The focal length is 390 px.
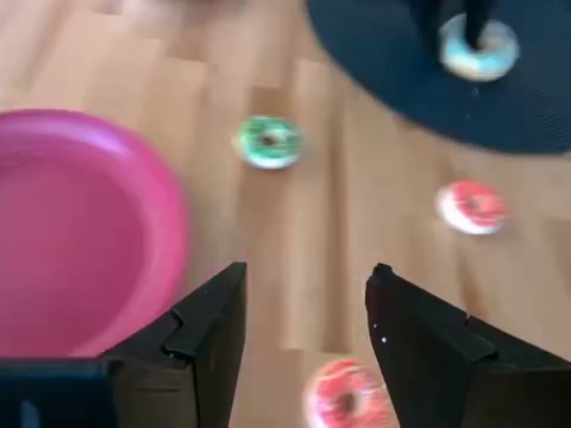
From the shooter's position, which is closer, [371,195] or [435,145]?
[371,195]

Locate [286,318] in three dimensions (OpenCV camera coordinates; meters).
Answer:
(0.000, 0.070, 0.257)

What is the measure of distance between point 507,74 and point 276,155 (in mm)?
307

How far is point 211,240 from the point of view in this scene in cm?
27.5

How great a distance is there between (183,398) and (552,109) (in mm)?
492

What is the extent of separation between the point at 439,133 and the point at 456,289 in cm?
15.7

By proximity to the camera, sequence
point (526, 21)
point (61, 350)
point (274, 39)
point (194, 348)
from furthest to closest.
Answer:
point (526, 21), point (274, 39), point (61, 350), point (194, 348)

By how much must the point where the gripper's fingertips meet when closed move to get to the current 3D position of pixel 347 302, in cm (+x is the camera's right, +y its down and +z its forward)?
(3.5, 4.2, 16.1)

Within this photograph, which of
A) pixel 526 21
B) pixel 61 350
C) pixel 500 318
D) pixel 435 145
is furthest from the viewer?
pixel 526 21

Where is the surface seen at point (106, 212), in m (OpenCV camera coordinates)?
(-0.125, -0.001, 0.266)

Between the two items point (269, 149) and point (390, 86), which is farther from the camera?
point (390, 86)

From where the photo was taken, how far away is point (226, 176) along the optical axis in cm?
30.4

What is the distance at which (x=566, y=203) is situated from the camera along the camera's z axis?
356mm

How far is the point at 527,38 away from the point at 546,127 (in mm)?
152

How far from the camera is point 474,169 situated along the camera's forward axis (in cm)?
35.8

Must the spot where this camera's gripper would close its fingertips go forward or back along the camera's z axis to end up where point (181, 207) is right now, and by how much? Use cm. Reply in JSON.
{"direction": "forward", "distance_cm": 14.7}

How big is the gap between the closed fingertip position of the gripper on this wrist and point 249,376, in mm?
151

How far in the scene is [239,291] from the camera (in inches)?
3.45

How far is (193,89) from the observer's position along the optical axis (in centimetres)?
34.3

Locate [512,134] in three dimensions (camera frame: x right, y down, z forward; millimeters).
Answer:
(226, -79, 387)

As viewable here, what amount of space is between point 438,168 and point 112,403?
1.166ft

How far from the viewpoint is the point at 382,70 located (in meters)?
0.400

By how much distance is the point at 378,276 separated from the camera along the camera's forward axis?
9.8 centimetres

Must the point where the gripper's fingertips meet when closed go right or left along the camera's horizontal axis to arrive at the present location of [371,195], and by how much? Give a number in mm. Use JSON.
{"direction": "right", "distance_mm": 63}

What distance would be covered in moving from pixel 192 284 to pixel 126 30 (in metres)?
0.264

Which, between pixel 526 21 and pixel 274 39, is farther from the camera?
pixel 526 21

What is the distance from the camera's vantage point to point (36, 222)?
25.4cm
